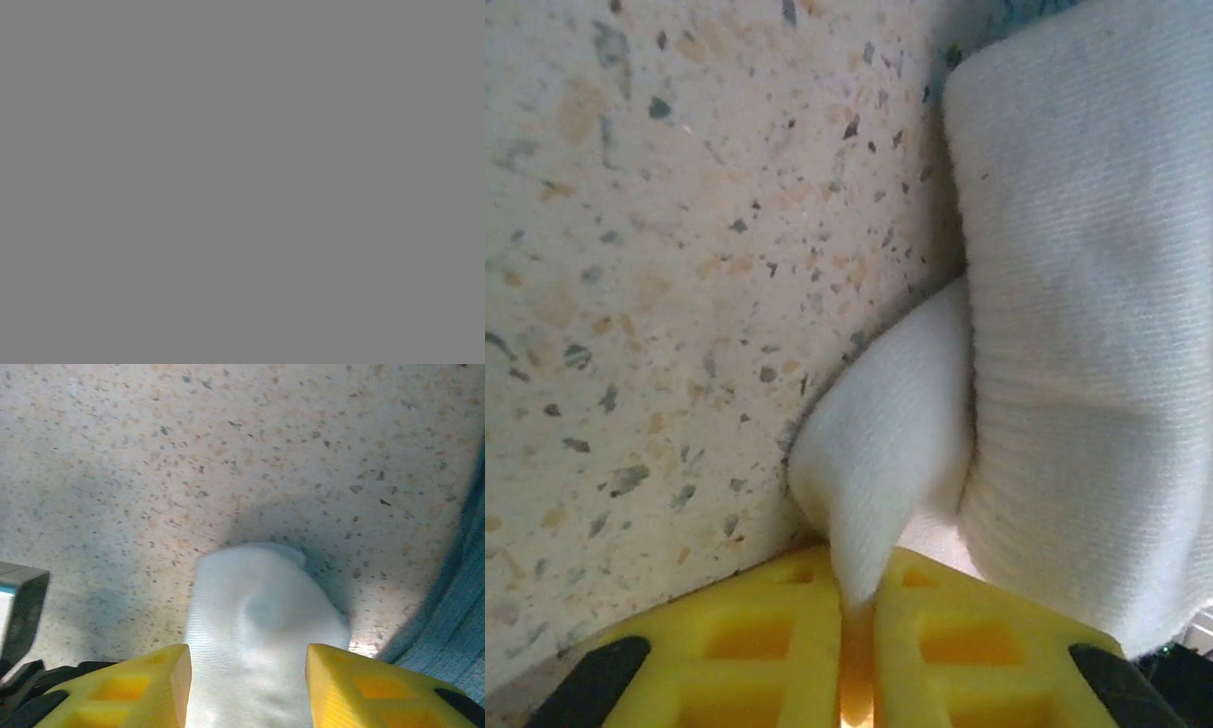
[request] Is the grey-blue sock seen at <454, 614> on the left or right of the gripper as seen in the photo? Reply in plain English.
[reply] Hmm, right.
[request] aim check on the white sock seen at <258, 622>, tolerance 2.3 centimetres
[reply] yes
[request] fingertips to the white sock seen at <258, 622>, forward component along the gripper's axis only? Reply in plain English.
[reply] 3.1 centimetres.
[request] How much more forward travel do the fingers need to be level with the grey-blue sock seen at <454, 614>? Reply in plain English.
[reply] 1.2 centimetres or so.
